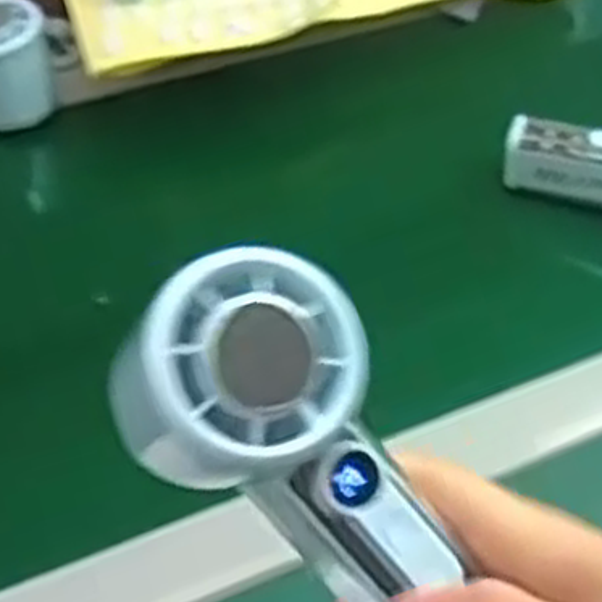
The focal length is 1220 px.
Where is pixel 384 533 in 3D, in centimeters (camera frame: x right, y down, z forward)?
(2.2, 6.1, 32.3)

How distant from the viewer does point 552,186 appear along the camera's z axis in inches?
26.78

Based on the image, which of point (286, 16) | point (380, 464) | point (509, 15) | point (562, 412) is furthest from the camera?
point (509, 15)

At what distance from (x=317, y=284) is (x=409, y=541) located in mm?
72

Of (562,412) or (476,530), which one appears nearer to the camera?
(476,530)

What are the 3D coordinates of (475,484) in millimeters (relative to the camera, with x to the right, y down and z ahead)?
(49, 51, 340)

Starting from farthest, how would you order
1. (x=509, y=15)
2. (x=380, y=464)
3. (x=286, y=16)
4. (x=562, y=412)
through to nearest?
(x=509, y=15), (x=562, y=412), (x=286, y=16), (x=380, y=464)

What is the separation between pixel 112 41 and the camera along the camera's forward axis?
68.0cm

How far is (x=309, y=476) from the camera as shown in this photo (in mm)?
328

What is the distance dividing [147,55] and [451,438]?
318mm

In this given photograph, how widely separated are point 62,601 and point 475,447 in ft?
1.009

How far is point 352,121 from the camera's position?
2.800 ft

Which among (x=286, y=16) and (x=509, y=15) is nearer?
(x=286, y=16)

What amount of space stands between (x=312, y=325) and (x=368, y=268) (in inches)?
22.88

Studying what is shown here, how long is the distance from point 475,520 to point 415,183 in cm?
56.9

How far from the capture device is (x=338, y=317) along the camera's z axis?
323mm

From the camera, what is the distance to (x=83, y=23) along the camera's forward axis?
2.296 ft

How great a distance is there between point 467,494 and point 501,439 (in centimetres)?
45.9

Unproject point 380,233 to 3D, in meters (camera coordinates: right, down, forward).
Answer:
(0.058, -0.050, 0.891)

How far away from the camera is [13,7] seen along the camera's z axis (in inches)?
27.66

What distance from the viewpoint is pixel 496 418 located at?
2.609ft

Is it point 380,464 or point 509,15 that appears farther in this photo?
point 509,15

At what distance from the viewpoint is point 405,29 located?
83.4cm
